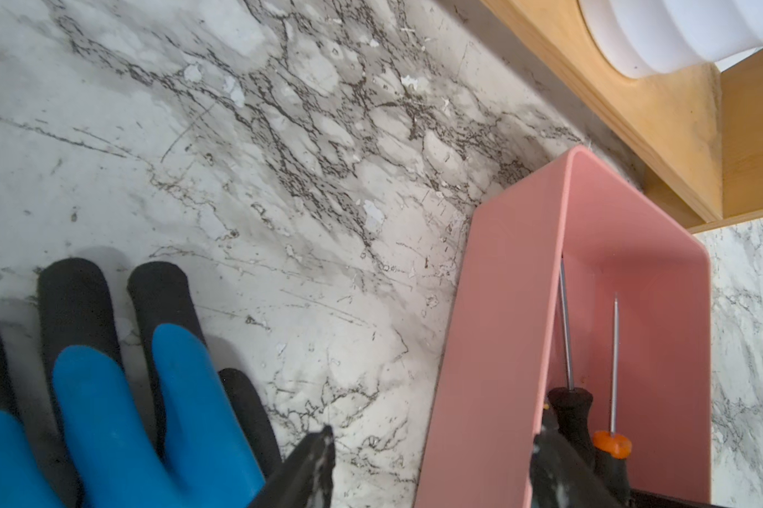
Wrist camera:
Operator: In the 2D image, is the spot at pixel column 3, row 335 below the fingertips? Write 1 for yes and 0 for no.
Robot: 0
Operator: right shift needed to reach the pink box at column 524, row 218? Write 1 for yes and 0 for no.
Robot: 1
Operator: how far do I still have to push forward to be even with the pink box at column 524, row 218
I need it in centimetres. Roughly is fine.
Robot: around 12cm
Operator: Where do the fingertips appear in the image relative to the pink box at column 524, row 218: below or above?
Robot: below
